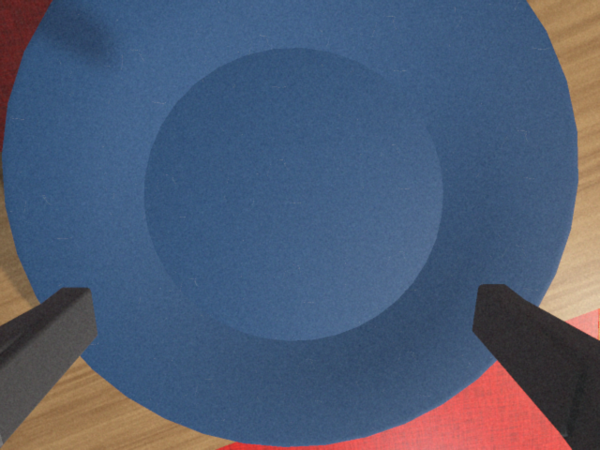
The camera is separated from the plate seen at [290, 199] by 7.8 inches.
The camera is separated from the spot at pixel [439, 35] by 6.7 inches.
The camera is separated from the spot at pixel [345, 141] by 7.5 inches.
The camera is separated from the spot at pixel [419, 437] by 9.7 inches.
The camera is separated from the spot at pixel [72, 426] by 9.3 inches.
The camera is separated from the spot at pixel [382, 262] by 8.2 inches.
